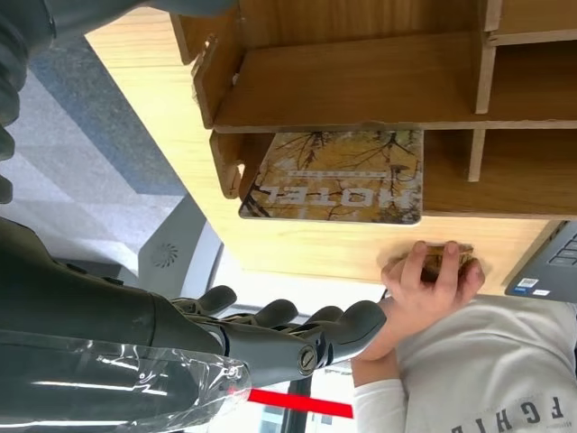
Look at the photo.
Along the camera's viewing axis, the room key at (336,176) is 13 cm out.
The depth of the surface at (173,192) is 214 cm.
The distance separating the surface at (24,154) and the room key at (336,176) is roughly 241 cm.
The surface at (296,213) sits 12 cm from the camera.
